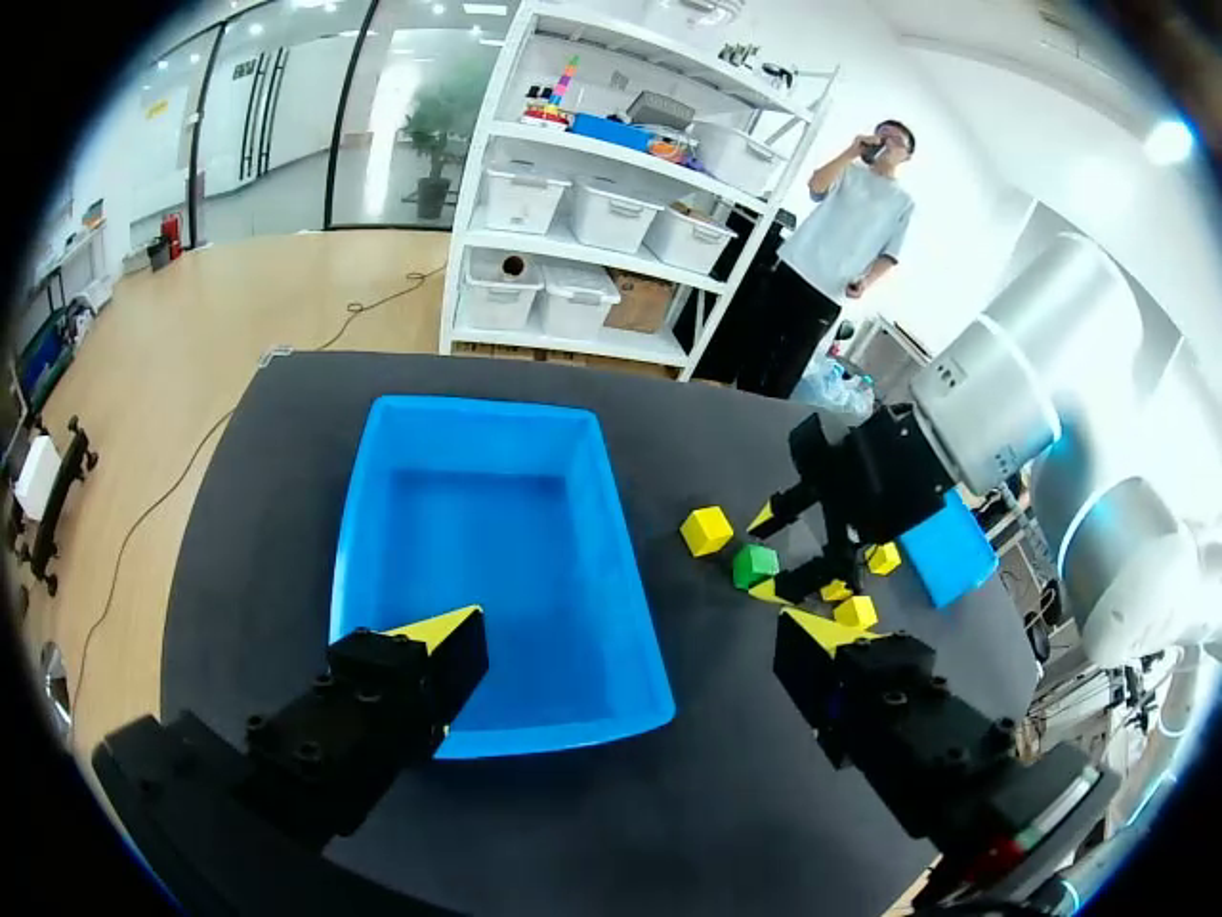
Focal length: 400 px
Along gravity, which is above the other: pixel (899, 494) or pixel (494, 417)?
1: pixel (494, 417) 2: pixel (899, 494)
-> 2
